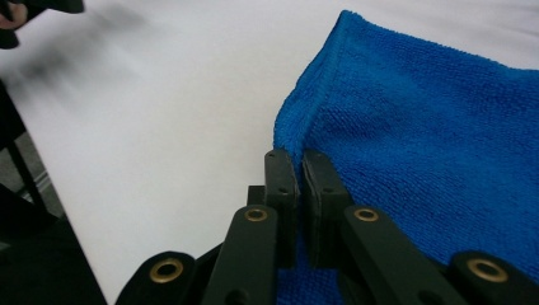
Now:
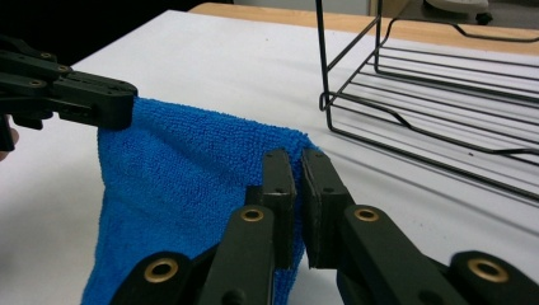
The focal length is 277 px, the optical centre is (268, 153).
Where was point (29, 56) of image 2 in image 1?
moved
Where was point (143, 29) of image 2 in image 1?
out of view
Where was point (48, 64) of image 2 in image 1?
moved
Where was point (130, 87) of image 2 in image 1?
moved
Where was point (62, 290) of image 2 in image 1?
[194, 203]
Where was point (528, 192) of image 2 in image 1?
out of view
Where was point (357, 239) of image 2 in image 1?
on the gripper
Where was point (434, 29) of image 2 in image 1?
out of view
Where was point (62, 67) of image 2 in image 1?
moved
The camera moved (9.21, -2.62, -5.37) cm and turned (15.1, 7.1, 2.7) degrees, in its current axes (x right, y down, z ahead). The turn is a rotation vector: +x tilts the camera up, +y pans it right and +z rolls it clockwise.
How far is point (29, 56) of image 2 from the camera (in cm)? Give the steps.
Match in image 1: it moved, so can't triangulate
Depth ≈ 17.4 cm
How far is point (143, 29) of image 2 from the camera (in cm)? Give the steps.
Match in image 1: out of view, so can't triangulate
Depth ≈ 58.2 cm
